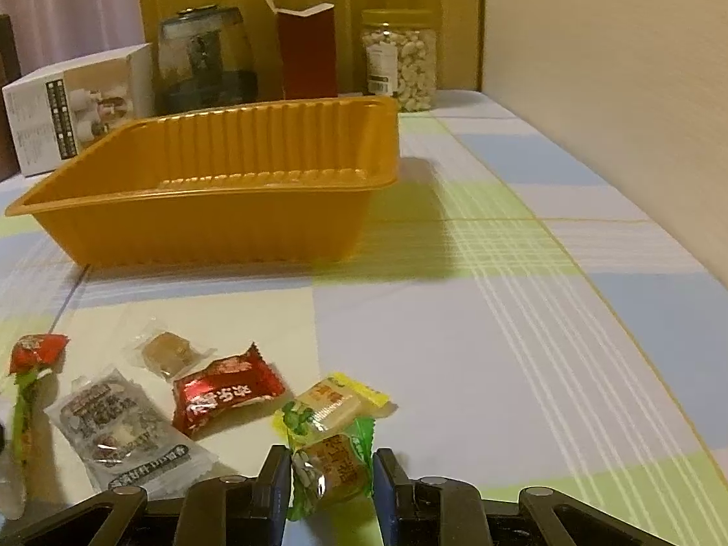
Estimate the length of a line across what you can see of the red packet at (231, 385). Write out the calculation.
Actual size ≈ 4.8 cm
Edges: (175, 410), (270, 368)
Size in pixels = √((270 - 175)² + (410 - 368)²) = 104 px
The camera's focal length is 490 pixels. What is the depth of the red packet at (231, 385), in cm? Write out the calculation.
Depth = focal length × actual size / size in pixels = 490 × 4.8 / 104 = 22.6 cm
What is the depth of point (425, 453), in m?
0.20
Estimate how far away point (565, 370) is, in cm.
22.6
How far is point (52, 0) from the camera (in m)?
1.08
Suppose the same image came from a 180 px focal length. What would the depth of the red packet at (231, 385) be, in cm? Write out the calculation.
Depth = focal length × actual size / size in pixels = 180 × 4.8 / 104 = 8.3 cm
